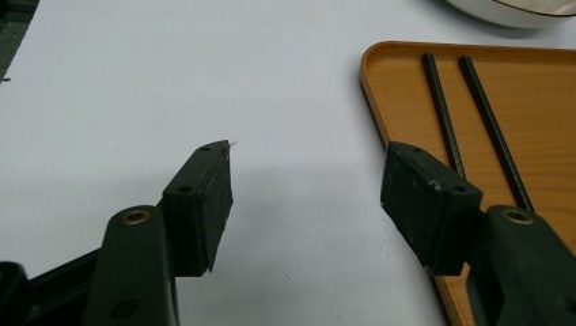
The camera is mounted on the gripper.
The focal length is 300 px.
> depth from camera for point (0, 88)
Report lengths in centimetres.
The camera is 14.9cm from point (0, 88).
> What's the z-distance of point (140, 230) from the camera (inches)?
Point (140, 230) sits about 2.6in away.
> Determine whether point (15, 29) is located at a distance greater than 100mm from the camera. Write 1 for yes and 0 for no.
1
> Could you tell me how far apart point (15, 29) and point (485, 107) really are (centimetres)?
That's roughly 30.4cm.
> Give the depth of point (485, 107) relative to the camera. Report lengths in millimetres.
Estimated at 203mm.
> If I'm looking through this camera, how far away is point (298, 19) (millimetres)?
About 227mm.
